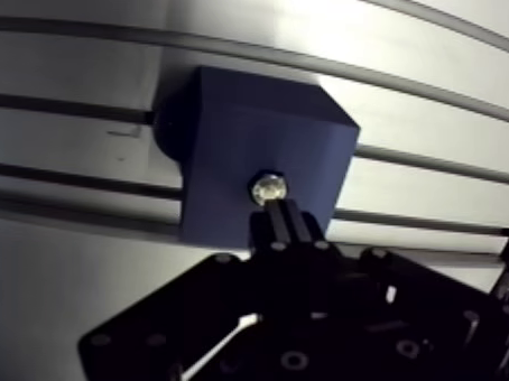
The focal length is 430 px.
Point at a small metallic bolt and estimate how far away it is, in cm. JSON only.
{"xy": [268, 185], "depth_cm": 19.7}
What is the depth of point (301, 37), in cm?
23.7
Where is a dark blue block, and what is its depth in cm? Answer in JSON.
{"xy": [268, 126], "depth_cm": 18.8}
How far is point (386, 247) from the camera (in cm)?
31.2
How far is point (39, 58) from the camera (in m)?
0.239
